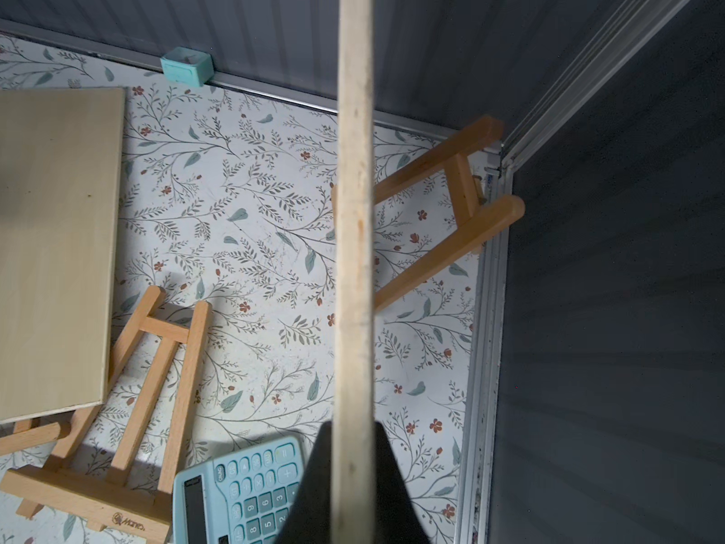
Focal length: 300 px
Find the depth of the blue calculator seen at x=239, y=490. I need it in cm. Answer: 36.5
How far is it from the blue calculator seen at x=239, y=490 over to point x=306, y=376 in cm? Answer: 14.2
Distance of point x=306, y=376 from camera < 20 cm? (Y/N) Answer: N
Can you measure point x=319, y=378 to point x=476, y=45 in cm? Answer: 47.7
Which of these is closer to the viewer: point x=305, y=227 or point x=379, y=500? Answer: point x=379, y=500
Compare the depth of point x=235, y=456 and point x=242, y=245. Which is farther? Answer: point x=242, y=245
